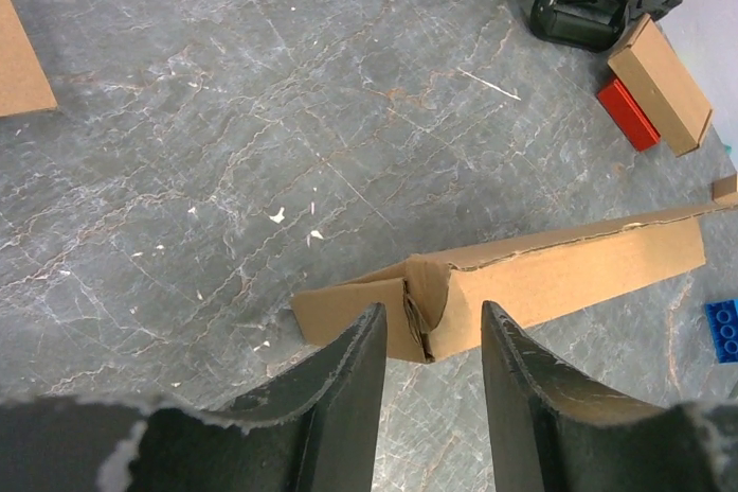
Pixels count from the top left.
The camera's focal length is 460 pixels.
Operator: Give me the side offset to the small cardboard box at (17, 92), measured from the fingertips.
A. left: 16.3cm
B. right: 16.3cm
Robot: A
Operator: remaining gripper advance to the red block at (616, 100)?
A. 22.3cm
B. 34.6cm
Robot: B
Operator: How far apart sideways are the gripper tips and the red block at (616, 100), and in what direction?
A. left: 19.1cm
B. right: 19.1cm
Robot: B
